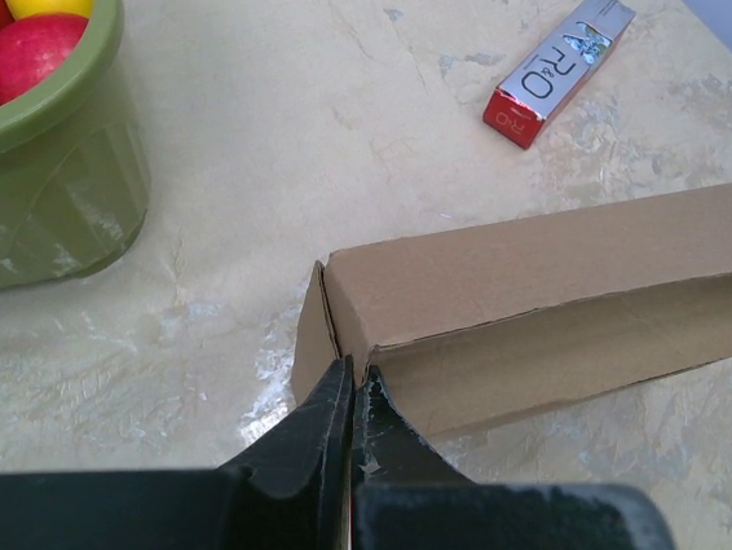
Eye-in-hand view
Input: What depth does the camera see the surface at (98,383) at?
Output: 12.1in
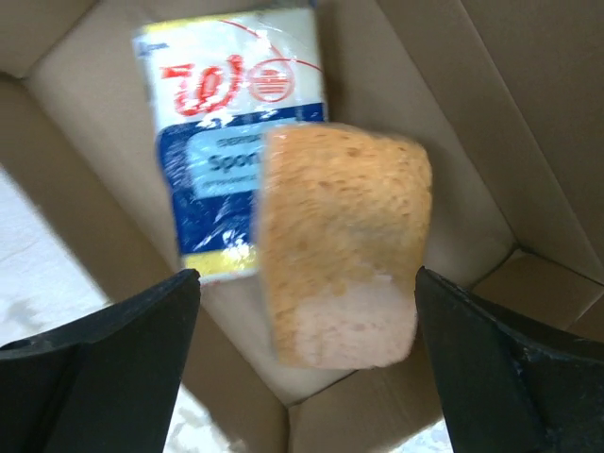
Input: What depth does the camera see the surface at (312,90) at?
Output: 6.7in
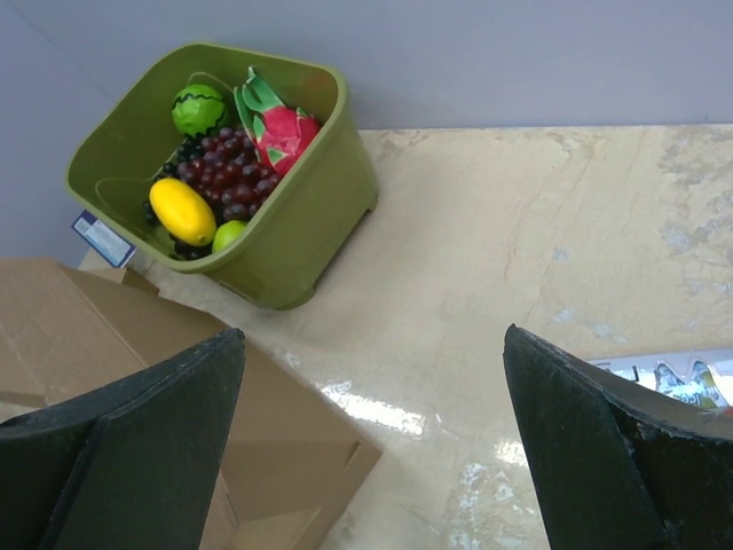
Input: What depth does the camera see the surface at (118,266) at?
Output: 26.4in
